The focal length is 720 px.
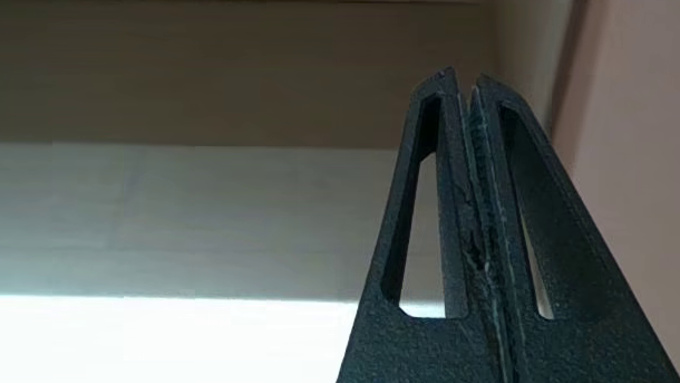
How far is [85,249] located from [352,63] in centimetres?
50.1

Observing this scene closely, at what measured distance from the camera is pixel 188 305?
923 mm

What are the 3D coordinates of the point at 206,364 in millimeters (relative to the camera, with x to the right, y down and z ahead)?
(-150, 196, 871)

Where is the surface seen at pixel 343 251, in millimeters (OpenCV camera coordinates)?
(7, 77, 964)

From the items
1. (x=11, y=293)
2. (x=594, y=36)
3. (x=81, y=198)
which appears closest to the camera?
(x=594, y=36)

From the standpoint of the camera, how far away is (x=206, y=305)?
92.2 centimetres

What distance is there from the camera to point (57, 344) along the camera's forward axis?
2.942 ft

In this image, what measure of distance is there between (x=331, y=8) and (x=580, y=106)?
66.1 cm

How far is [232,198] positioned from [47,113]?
34.8 centimetres

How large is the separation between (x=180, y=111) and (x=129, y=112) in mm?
76

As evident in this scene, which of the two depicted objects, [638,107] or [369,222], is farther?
[369,222]

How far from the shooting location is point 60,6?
132.0cm

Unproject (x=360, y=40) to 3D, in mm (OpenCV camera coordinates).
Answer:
(37, -261, 1229)

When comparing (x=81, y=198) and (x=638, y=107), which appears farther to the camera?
(x=81, y=198)

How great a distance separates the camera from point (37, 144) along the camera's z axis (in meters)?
1.11

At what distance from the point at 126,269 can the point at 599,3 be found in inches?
25.89

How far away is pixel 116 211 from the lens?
102.2 centimetres

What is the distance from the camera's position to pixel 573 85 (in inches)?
30.24

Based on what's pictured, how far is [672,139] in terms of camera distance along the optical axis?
499 mm

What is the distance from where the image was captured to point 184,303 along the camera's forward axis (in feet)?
3.04

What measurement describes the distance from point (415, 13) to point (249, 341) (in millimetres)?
674

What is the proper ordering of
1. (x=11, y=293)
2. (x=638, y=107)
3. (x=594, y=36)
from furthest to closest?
(x=11, y=293) > (x=594, y=36) > (x=638, y=107)
